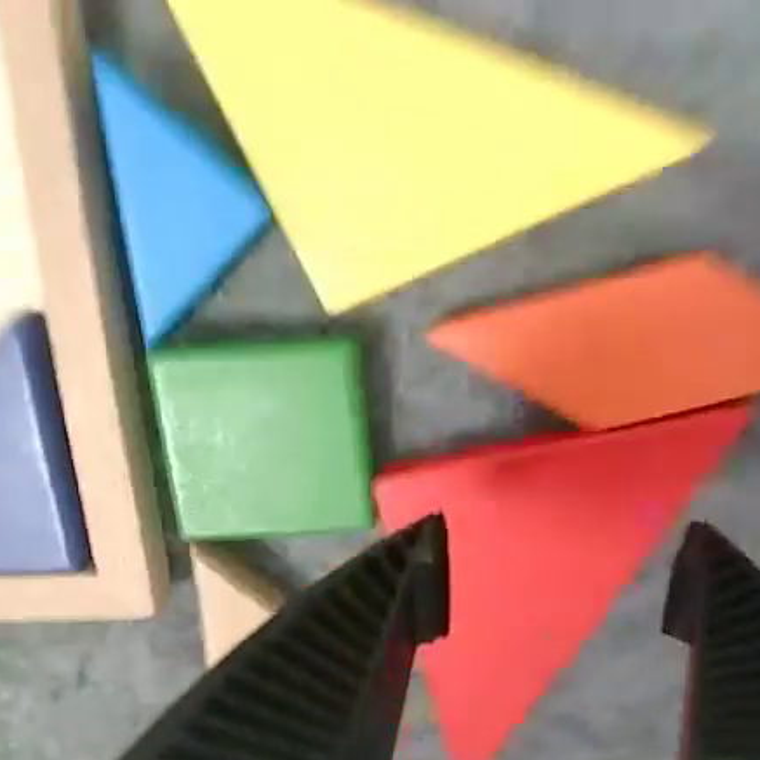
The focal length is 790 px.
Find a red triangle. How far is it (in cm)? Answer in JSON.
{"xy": [550, 557], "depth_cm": 14.8}
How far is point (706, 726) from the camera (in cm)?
8.4
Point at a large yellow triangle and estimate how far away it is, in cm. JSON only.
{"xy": [411, 140], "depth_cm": 12.9}
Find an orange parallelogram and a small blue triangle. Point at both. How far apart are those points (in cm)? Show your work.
Orange parallelogram: pixel (653, 340), depth ≈ 13.7 cm
Small blue triangle: pixel (176, 199), depth ≈ 13.3 cm
Difference across the image ≈ 8.4 cm
Depth difference = 13.7 − 13.3 = 0.4 cm
Straight-line distance = √(difference across the image² + depth difference²) = √(8.4² + 0.4²) = 8.4 cm
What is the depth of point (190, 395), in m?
0.140
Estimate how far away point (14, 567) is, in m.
0.146
